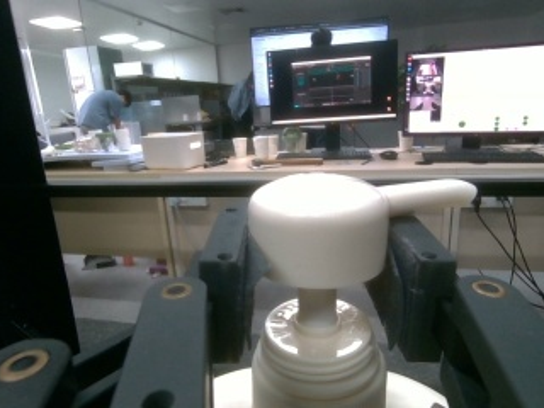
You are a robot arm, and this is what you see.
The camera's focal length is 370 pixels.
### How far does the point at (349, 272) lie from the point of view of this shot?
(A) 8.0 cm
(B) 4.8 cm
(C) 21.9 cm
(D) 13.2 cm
(A) 8.0 cm

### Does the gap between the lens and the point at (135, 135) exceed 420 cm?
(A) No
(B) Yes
(A) No

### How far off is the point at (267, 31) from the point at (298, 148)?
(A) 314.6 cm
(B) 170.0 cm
(A) 314.6 cm

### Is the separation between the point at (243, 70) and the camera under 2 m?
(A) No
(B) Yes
(A) No

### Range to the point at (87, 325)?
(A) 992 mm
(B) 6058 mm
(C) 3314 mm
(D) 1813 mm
(D) 1813 mm

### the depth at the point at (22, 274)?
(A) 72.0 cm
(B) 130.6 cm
(B) 130.6 cm

